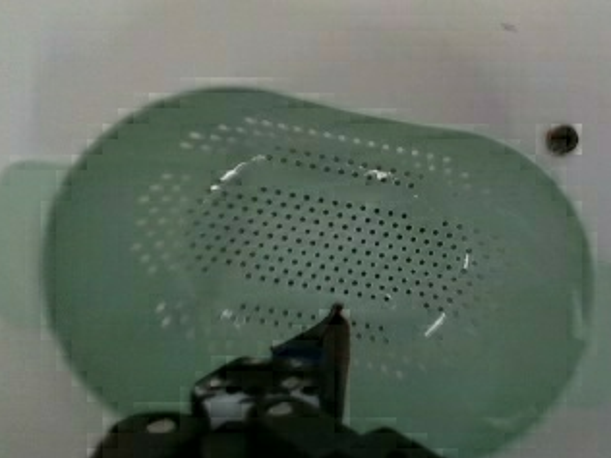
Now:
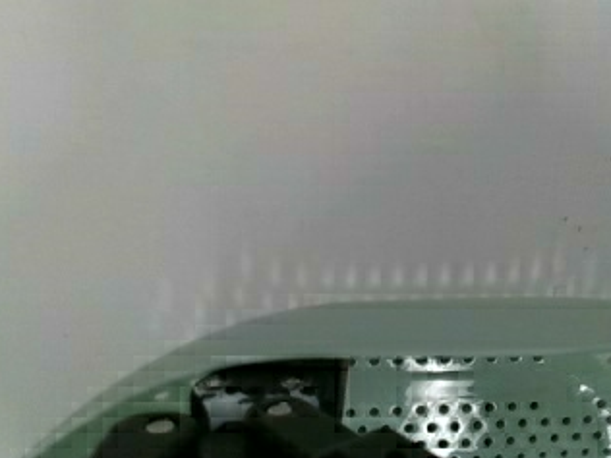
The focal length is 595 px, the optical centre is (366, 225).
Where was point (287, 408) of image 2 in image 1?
on the gripper
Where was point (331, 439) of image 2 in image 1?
on the gripper
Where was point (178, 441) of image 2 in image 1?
on the gripper
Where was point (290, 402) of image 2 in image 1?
on the gripper
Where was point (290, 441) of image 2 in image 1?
on the gripper
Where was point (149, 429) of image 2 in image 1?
on the gripper
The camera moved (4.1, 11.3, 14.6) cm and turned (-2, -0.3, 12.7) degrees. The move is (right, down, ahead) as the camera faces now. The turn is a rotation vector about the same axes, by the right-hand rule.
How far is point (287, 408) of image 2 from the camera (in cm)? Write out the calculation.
Same point in image 1: it moves with the camera, so can't triangulate
Depth by eye ≈ 10.2 cm
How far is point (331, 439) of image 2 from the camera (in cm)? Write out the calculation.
Same point in image 1: it moves with the camera, so can't triangulate
Depth by eye ≈ 9.0 cm
